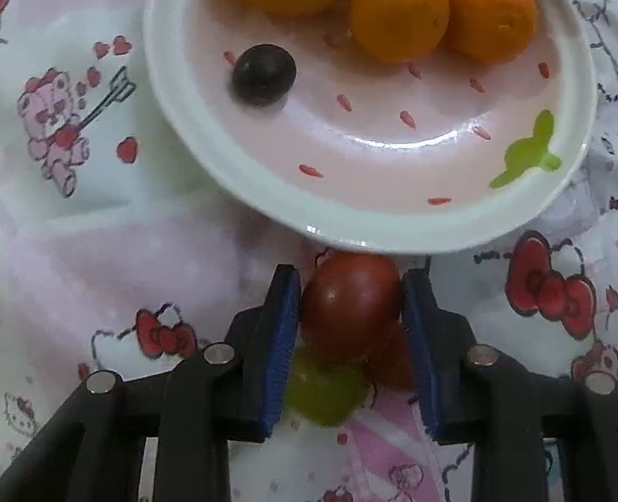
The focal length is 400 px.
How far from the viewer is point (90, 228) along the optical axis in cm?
13.3

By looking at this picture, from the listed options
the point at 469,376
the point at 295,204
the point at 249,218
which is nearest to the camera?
the point at 469,376

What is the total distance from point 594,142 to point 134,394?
0.211 m

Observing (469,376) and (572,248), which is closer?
(469,376)

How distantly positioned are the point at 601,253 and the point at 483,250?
6.9 cm

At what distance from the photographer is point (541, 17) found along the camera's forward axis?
0.486 ft

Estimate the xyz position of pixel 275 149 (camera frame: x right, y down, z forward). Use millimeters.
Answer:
(-13, -36, 141)

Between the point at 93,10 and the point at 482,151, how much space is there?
7.04 inches

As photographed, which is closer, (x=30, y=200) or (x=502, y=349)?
(x=30, y=200)

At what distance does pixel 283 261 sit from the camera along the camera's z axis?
14.8 cm

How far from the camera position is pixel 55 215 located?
130mm

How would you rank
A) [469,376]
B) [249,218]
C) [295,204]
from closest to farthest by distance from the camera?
1. [469,376]
2. [295,204]
3. [249,218]

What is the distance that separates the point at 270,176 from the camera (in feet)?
0.425

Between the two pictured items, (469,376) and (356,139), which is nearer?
(469,376)

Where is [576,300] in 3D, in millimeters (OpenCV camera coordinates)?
(122, 29, 156)

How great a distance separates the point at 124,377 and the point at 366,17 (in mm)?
162

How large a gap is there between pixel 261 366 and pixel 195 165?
86 millimetres

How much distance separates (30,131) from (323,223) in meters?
0.121

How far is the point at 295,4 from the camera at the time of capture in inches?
5.21

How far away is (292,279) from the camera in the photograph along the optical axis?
0.115m

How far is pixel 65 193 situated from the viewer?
0.131m

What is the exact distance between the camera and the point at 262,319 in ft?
0.320

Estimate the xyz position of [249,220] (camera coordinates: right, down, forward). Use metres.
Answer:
(-0.022, -0.011, 0.146)
